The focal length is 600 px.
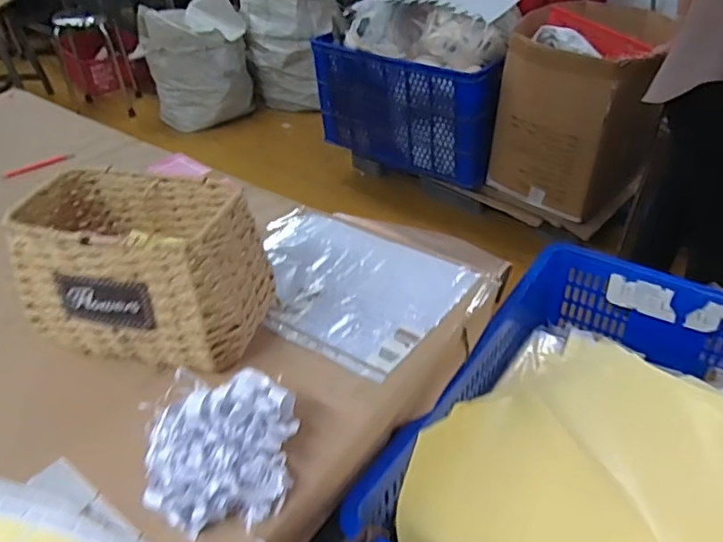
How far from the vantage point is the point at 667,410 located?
0.739 metres

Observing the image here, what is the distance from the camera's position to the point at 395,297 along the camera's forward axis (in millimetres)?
747

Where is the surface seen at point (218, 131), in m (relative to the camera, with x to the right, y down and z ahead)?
(-0.621, -0.612, 2.672)

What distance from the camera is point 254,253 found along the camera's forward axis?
669 mm

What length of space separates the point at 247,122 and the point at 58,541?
2.397 metres

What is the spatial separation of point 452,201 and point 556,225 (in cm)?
45.6

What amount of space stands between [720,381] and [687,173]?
721 mm

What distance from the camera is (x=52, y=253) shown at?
0.612 meters

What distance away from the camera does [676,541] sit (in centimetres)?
63.3

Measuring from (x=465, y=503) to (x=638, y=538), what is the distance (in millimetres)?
198

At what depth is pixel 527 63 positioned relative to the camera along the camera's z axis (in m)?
1.695

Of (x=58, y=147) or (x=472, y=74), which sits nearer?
(x=58, y=147)

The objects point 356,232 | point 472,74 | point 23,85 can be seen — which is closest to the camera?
point 356,232

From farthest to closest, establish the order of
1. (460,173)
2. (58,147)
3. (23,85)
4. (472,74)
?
(23,85) → (460,173) → (472,74) → (58,147)

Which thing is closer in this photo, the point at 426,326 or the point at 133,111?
the point at 426,326

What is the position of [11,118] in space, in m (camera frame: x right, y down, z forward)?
(-0.739, -0.323, 1.318)

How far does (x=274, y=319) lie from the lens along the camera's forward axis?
0.732 metres

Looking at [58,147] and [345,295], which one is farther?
[58,147]

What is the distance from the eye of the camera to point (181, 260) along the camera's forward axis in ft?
1.917

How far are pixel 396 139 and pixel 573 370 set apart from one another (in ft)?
4.502

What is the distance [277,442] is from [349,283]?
27.4cm

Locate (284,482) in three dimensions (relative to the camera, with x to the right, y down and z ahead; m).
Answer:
(-0.069, 0.191, 0.549)

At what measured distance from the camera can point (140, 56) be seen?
249.6 cm
